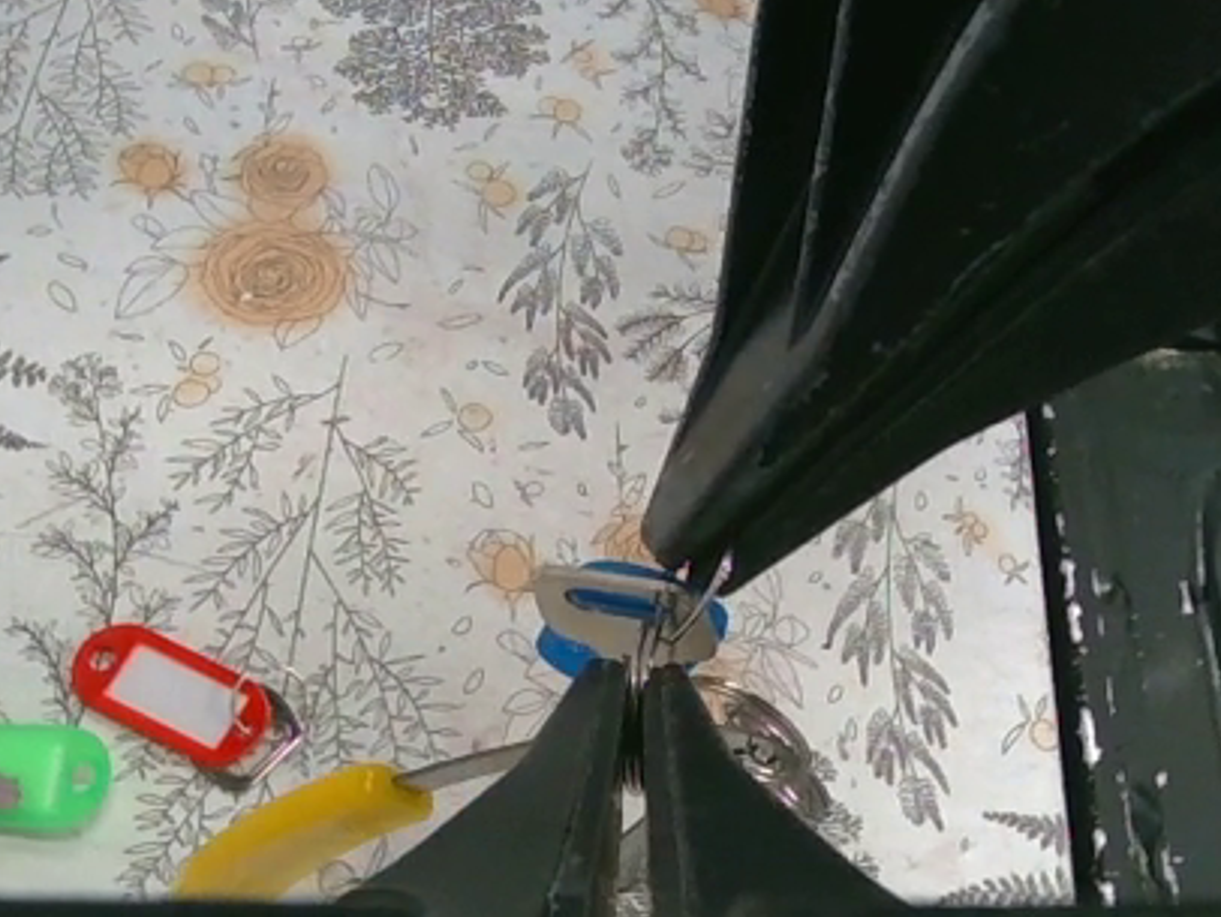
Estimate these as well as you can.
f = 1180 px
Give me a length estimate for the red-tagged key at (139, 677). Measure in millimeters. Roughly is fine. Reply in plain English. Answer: About 49 millimeters, I think.
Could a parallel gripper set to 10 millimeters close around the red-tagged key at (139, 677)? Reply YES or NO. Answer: NO
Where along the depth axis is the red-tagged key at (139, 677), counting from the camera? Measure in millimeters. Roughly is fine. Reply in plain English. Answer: Around 271 millimeters.
